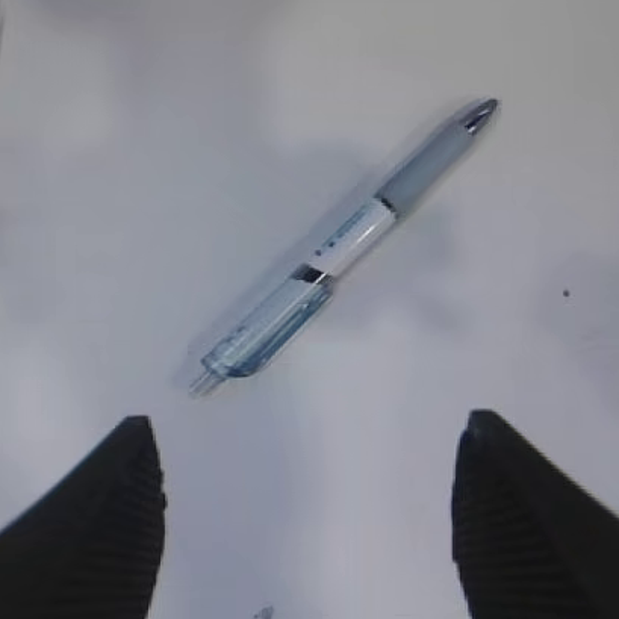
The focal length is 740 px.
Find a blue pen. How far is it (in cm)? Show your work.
Location: (339, 247)
Endpoints: (200, 394), (497, 104)
Size in pixels = sqrt((497 - 200)**2 + (394 - 104)**2) = 415 px
Actual size ~ 14.4 cm
Distance from the camera = focal length * actual size / size in pixels = 740 * 14.4 / 415 = 25.7 cm
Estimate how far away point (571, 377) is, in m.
0.258
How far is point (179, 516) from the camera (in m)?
0.254
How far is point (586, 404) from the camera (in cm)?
25.7
